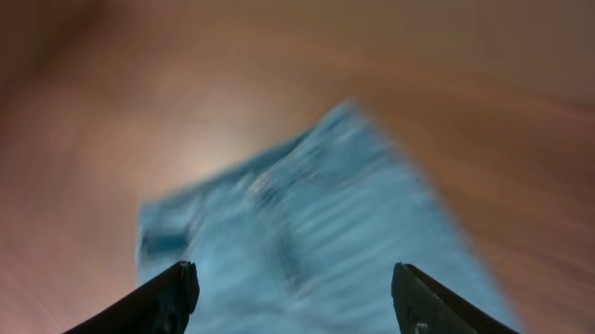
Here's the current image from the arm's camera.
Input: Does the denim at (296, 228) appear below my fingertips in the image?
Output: no
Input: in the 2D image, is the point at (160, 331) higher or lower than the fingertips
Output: lower
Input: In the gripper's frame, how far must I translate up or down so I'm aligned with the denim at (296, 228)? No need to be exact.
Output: down by 18cm
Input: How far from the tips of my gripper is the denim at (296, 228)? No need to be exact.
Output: approx. 32cm
